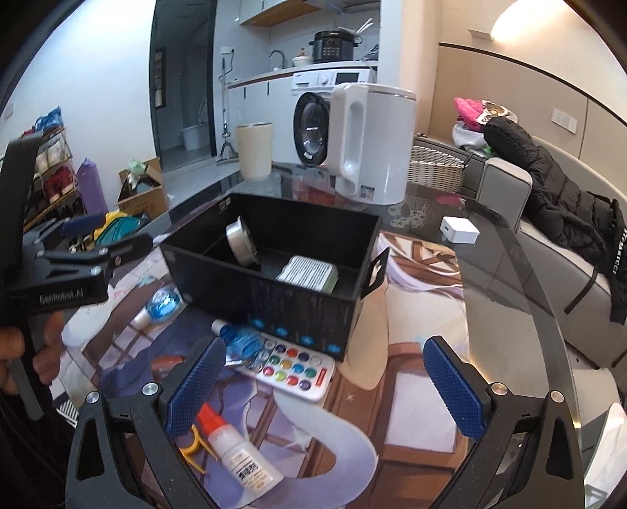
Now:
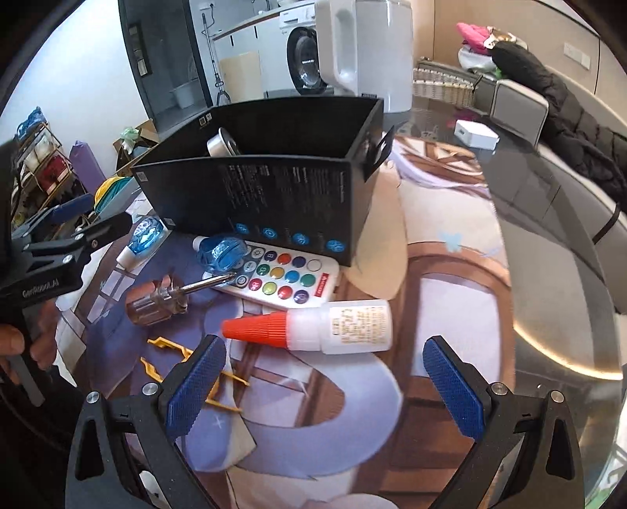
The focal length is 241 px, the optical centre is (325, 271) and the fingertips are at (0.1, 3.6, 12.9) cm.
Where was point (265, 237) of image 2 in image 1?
[277, 333]
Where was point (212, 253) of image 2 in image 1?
[236, 344]
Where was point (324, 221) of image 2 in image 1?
[329, 332]
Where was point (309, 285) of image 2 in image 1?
[311, 377]
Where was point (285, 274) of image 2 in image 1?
[292, 366]
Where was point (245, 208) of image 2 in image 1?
[266, 311]
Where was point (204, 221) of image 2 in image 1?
[222, 306]
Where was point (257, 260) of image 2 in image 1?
[269, 351]
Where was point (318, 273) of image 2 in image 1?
[318, 367]
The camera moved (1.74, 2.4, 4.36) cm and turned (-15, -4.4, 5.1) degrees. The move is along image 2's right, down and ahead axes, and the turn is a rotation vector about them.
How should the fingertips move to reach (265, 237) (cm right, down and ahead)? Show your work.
Match in image 1: (277, 333)
Lens distortion: small
With the camera's turn undone = (277, 333) rotated by (15, 4.4, -5.1) degrees = (300, 271)
Disparity in x = 300 - 265 = 35 px
Pixels from centre = 300 - 325 = -25 px
Depth = (focal length * move right - pixels from centre * move ahead) / disparity = (241 * 1.74 - (-25) * 4.36) / 35 = (419.34 - (-109)) / 35 = 528.34 / 35 = 15.1 cm
Right of the camera = (x - centre x) * depth / focal length = (265 - 325) * 15.1 / 241 = -3.8 cm
Down from the camera = (y - centre y) * depth / focal length = (237 - 271) * 15.1 / 241 = -2.1 cm
From the fingertips = (right, down, depth) - fingertips = (-3.8, -2.1, 15.1) - (0.1, 3.6, 12.9) = (-3.9, -5.7, 2.2) cm
Between the fingers? no
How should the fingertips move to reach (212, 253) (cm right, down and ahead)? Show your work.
Match in image 1: (236, 344)
Lens distortion: small
With the camera's turn undone = (236, 344) rotated by (15, 4.4, -5.1) degrees = (264, 284)
Disparity in x = 264 - 212 = 52 px
Pixels from centre = 264 - 325 = -61 px
Depth = (focal length * move right - pixels from centre * move ahead) / disparity = (241 * 1.74 - (-61) * 4.36) / 52 = (419.34 - (-265.96)) / 52 = 685.3 / 52 = 13.2 cm
Right of the camera: about -6.7 cm
Down from the camera: about -1.1 cm
From the fingertips = (right, down, depth) - fingertips = (-6.7, -1.1, 13.2) - (0.1, 3.6, 12.9) = (-6.8, -4.7, 0.3) cm
Between the fingers? no
